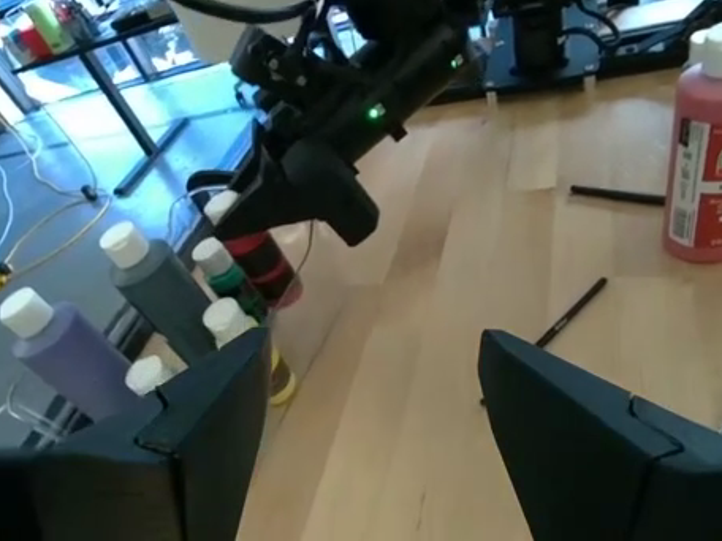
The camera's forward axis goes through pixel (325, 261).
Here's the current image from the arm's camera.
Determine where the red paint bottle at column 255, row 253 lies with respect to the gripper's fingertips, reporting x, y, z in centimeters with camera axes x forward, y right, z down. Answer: (30.8, -6.7, -2.5)
